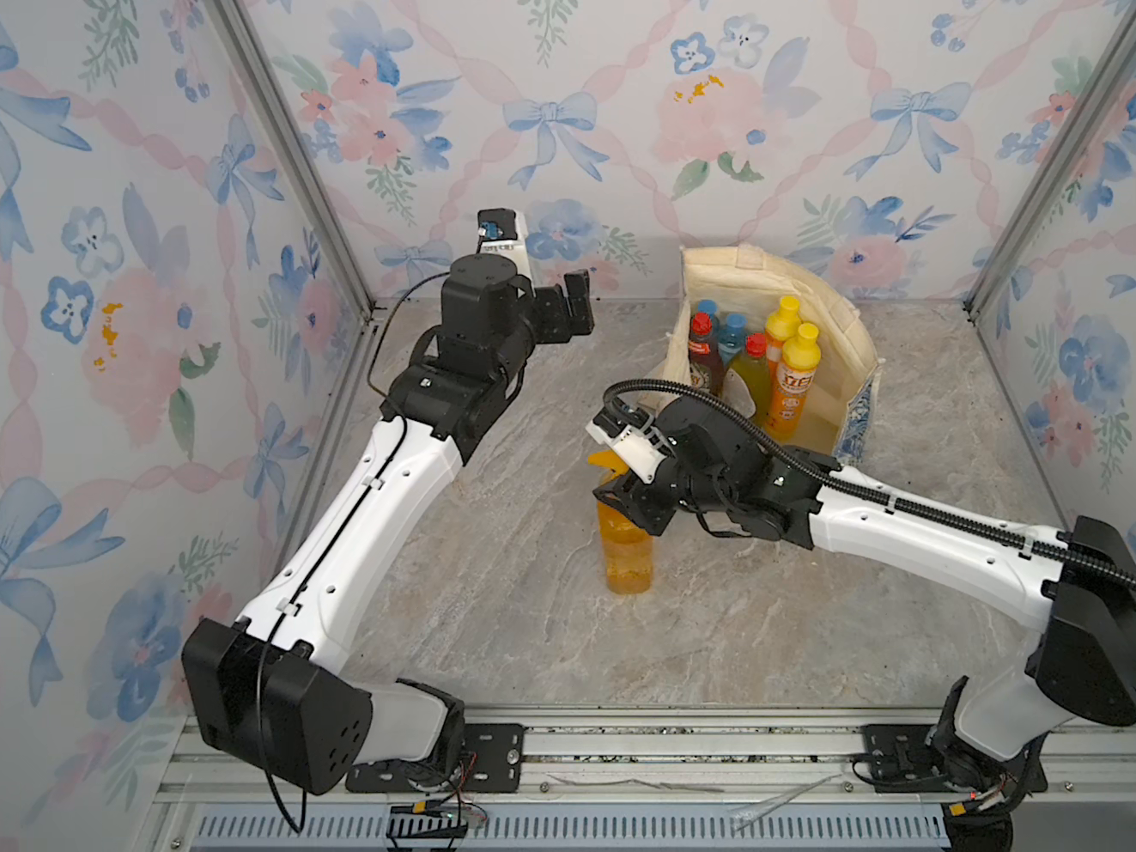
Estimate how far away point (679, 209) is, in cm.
111.7
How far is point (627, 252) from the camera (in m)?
1.19
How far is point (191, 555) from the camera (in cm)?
78.4
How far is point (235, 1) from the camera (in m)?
0.83
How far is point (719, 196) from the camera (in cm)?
109.4
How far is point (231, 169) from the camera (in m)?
0.88
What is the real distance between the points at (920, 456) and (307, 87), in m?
1.09
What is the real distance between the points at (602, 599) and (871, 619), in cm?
36.5
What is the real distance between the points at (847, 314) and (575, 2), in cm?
55.5
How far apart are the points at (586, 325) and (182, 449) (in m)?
0.51
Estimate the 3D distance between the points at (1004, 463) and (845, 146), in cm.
56.4
